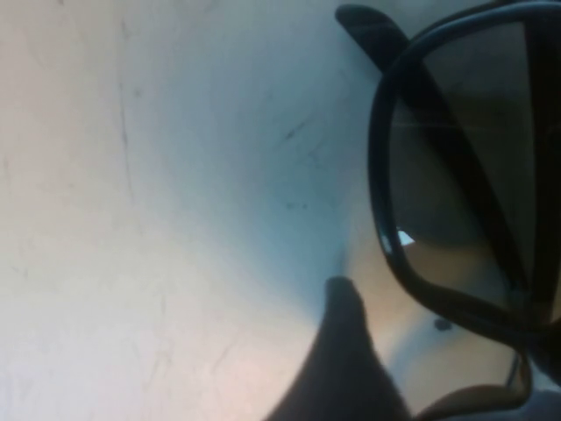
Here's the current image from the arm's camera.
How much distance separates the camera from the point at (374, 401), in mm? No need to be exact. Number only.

77

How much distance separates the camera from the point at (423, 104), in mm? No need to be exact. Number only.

117

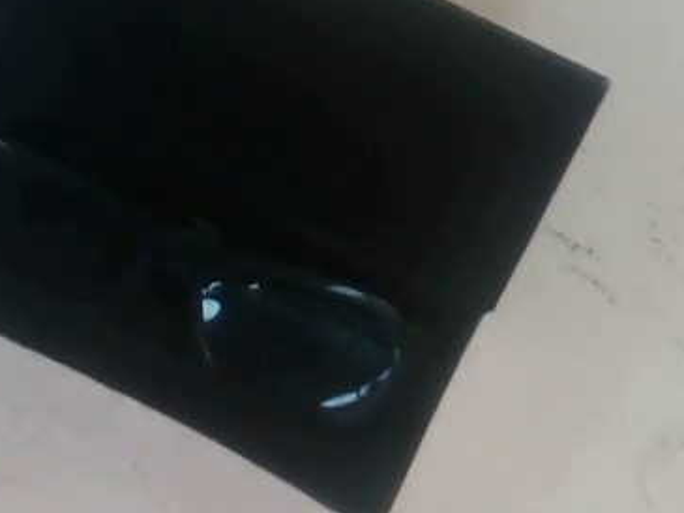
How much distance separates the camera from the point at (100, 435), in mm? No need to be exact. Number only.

339

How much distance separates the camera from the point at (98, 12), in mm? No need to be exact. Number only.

309

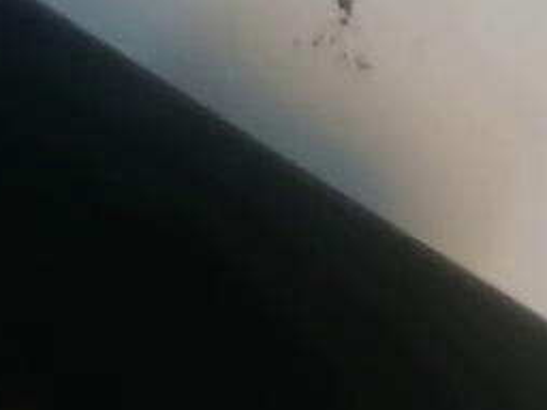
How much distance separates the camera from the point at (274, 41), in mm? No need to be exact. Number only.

261

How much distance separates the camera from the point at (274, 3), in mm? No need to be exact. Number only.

261

